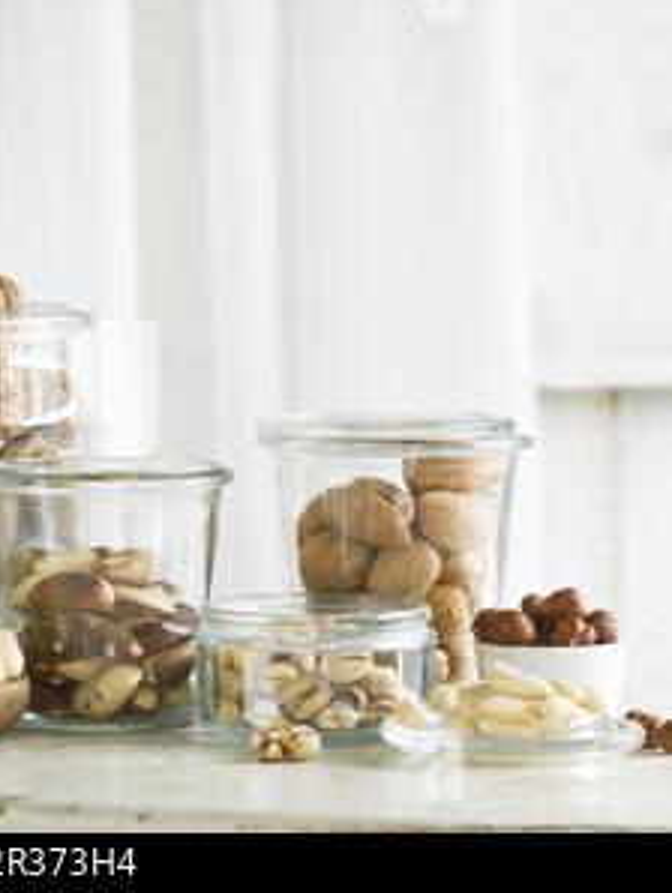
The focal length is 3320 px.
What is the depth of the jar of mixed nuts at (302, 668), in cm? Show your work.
Endpoints: (200, 666), (433, 669)
Actual size ≈ 8.2 cm
Apparent size = √((433 − 200)² + (669 − 666)²) = 233 px
Depth = focal length × actual size / apparent size = 3320 × 8.2 / 233 = 116.8 cm
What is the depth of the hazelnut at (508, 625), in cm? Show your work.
Endpoints: (473, 629), (536, 629)
Actual size ≈ 2.3 cm
Apparent size = 536 − 473 = 63 px
Depth = focal length × actual size / apparent size = 3320 × 2.3 / 63 = 121.2 cm
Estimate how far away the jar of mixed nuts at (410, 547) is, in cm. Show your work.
Endpoints: (258, 435), (528, 437)
Actual size ≈ 10.1 cm
Apparent size = √((528 − 258)² + (437 − 435)²) = 270 px
Depth = focal length × actual size / apparent size = 3320 × 10.1 / 270 = 124.2 cm
